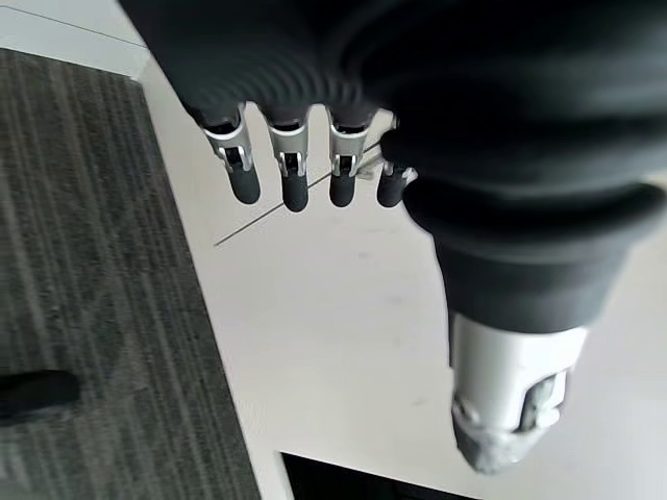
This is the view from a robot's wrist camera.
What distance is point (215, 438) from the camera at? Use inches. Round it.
around 25 inches

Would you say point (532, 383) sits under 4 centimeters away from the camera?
nope

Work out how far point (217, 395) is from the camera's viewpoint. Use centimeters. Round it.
around 66 centimeters

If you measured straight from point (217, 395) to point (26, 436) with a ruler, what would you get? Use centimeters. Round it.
around 29 centimeters

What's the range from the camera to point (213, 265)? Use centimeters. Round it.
around 66 centimeters

